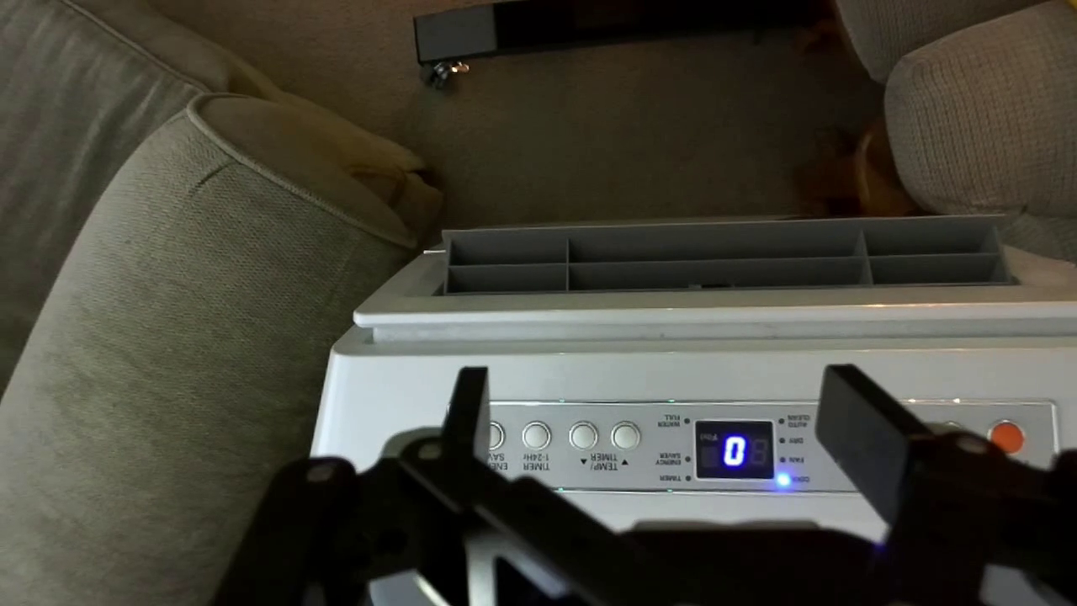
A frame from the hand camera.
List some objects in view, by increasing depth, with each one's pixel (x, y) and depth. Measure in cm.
white portable air conditioner: [667, 371], 32.9 cm
beige fabric sofa: [188, 239], 47.3 cm

